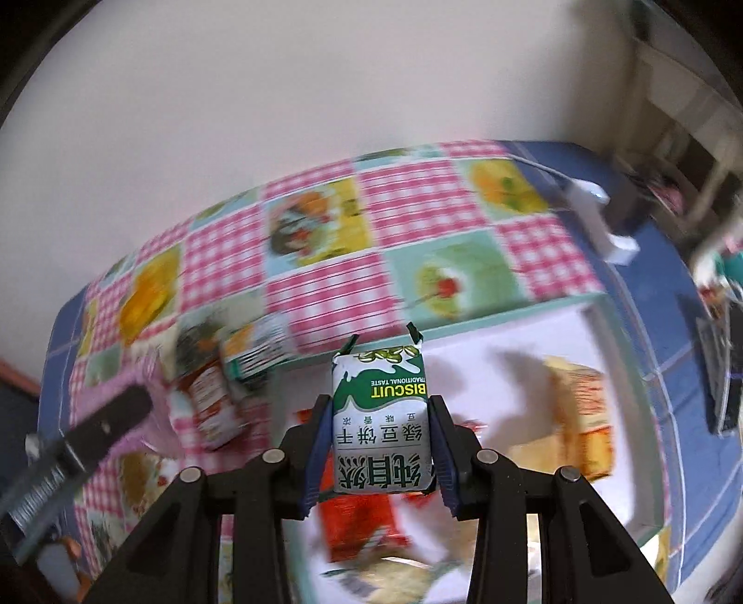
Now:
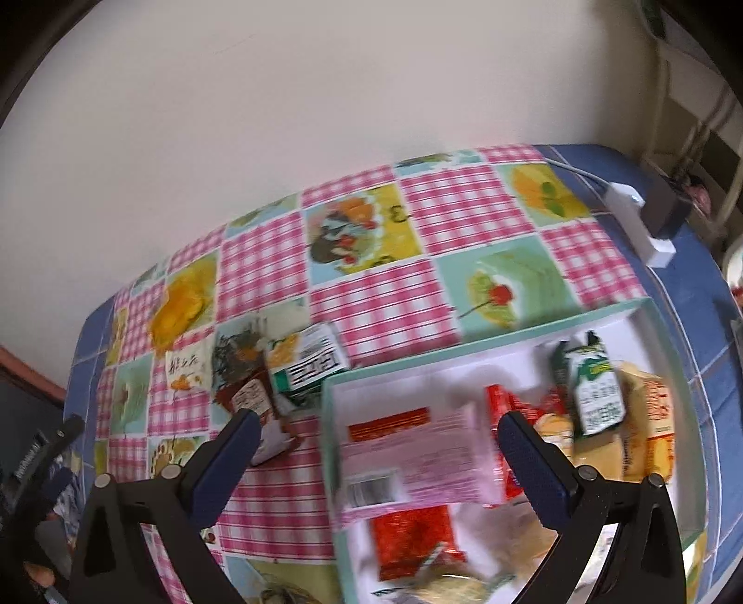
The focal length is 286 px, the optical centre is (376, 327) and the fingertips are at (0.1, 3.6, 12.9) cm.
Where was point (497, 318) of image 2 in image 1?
[443, 310]
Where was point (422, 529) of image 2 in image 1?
[364, 512]
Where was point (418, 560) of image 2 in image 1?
[360, 542]
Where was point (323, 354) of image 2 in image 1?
[273, 344]
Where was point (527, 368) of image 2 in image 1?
[471, 359]
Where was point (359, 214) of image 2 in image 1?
[316, 208]
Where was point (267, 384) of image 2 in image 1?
[222, 372]
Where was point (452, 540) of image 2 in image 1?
[394, 524]
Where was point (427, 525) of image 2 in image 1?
[368, 509]
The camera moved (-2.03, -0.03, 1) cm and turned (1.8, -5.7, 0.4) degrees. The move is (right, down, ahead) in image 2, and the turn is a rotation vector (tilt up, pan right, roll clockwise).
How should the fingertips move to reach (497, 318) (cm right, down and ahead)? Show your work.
Match in image 1: (443, 310)
Lens distortion: too large to triangulate
Depth ≈ 22.8 cm
Right of the camera ≈ 10.3 cm
Down from the camera ≈ -0.7 cm
Offset = (right, down, depth) − fingertips = (10.3, -0.7, 22.8) − (0.1, 3.6, 12.9) = (10.2, -4.3, 9.9) cm
Between the fingers? no
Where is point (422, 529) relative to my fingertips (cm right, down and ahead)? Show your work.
Match in image 1: (364, 512)
Lens distortion: too large to triangulate
Depth ≈ 15.3 cm
Right of the camera ≈ 3.0 cm
Down from the camera ≈ 13.4 cm
Offset = (right, down, depth) − fingertips = (3.0, 13.4, 15.3) − (0.1, 3.6, 12.9) = (2.9, 9.8, 2.4) cm
Between the fingers? no
